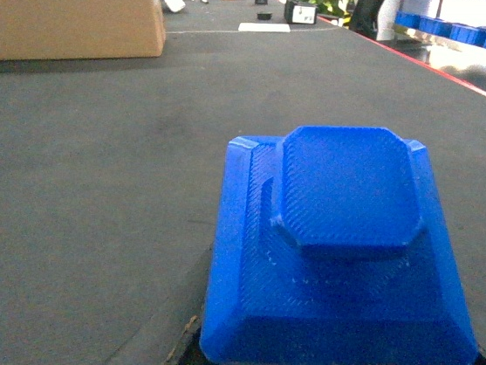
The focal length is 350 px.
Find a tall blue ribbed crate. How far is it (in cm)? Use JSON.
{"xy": [334, 271], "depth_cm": 6.2}
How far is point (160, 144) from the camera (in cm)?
58.6
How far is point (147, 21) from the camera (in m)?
0.976
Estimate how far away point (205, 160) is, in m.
0.548
